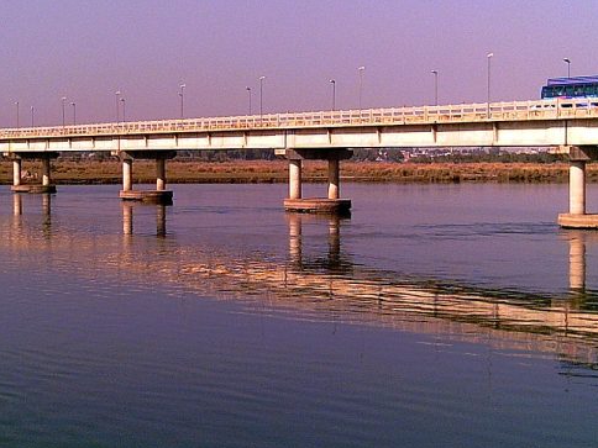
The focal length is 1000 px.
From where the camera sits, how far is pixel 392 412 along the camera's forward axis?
2037 centimetres

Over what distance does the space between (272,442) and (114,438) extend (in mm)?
2928

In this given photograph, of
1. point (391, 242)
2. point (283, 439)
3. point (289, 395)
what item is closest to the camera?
point (283, 439)

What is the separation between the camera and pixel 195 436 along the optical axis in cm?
1860

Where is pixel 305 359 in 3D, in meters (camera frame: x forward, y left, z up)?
(25.26, -0.17, -3.42)

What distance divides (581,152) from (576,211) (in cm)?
488

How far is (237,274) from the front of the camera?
44.2 metres

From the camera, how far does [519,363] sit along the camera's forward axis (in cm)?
2522

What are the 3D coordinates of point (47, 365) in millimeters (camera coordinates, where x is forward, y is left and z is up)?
(24567, 6191, -3498)

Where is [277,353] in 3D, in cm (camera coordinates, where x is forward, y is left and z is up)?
(2604, 56, -337)

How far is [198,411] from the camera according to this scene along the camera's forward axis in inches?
799

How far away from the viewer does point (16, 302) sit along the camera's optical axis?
34965mm

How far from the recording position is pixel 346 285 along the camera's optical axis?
40584 mm

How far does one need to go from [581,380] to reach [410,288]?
1667 centimetres

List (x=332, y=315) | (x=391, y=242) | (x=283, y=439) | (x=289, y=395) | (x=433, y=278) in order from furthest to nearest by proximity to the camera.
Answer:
(x=391, y=242) → (x=433, y=278) → (x=332, y=315) → (x=289, y=395) → (x=283, y=439)

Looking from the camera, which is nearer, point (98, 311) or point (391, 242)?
point (98, 311)

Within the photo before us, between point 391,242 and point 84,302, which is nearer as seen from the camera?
point 84,302

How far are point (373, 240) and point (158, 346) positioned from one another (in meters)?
36.4

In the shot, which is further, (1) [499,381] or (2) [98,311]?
(2) [98,311]

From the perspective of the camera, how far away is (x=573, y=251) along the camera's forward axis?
178 feet

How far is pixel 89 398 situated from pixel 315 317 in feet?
39.2

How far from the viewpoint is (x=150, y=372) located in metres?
23.9

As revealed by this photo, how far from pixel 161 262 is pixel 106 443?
31.2 meters
